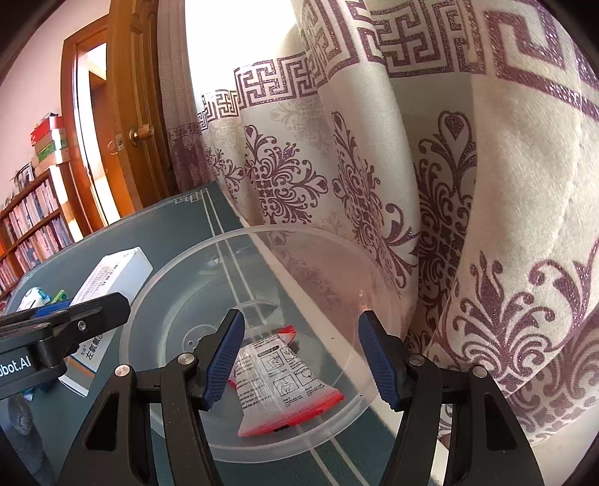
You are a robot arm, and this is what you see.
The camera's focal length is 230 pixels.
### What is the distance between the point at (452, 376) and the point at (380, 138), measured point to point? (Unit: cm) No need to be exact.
Somewhere around 10 cm.

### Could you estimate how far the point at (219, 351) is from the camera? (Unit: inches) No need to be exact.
Maybe 3 in.

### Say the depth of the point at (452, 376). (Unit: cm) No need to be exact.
Estimated at 6 cm.

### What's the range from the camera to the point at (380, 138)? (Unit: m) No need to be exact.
Looks like 0.09 m.

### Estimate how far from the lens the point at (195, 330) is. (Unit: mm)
Around 184 mm.

